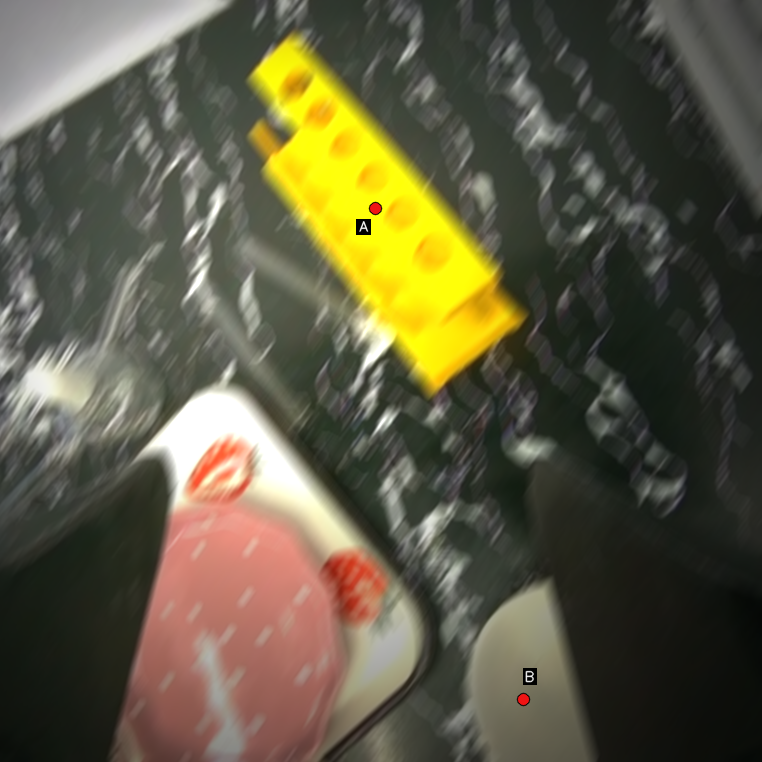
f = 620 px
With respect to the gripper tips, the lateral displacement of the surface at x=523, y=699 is 0.091 m to the right.
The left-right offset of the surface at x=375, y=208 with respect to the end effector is 0.015 m to the right.
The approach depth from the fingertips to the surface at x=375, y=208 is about 0.239 m.
